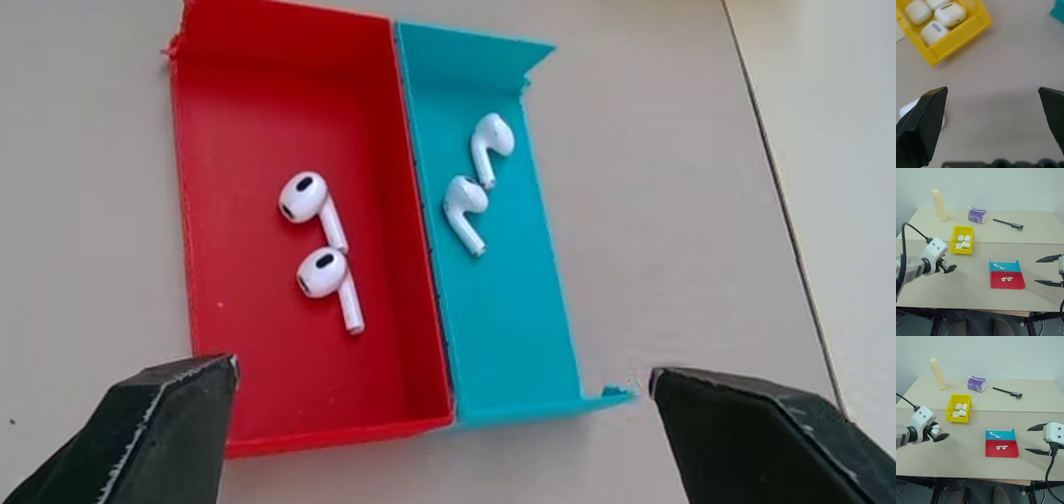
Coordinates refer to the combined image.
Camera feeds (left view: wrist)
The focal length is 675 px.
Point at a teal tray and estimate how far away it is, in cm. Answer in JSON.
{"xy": [536, 322], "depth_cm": 27.0}
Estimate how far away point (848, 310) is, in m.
0.35
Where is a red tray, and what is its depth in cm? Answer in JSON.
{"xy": [221, 135], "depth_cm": 23.9}
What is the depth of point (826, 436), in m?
0.07
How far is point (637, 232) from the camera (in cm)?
30.6
